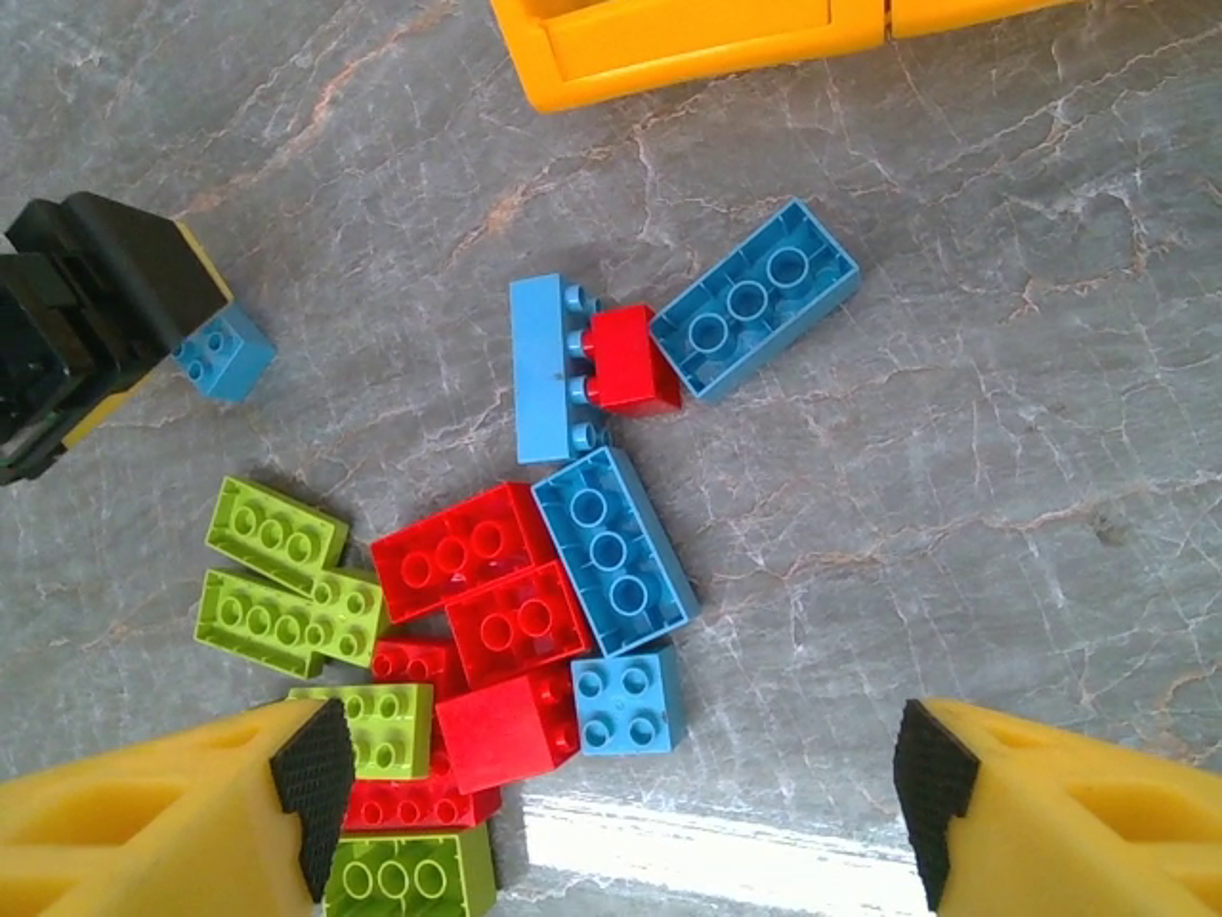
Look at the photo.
Measured against the blue lego @ (791,272), the lime green lego @ (388,715) falls to the left in the image.
The lime green lego @ (388,715), compared to the small blue brick @ (631,702), appears on the left side in the image.
Sliding the blue lego @ (791,272) over to the small blue brick @ (631,702) would move it in the image in this vertical direction: down.
The way the lime green lego @ (388,715) must go, vertically in the frame, to land at the blue lego @ (791,272) is up.
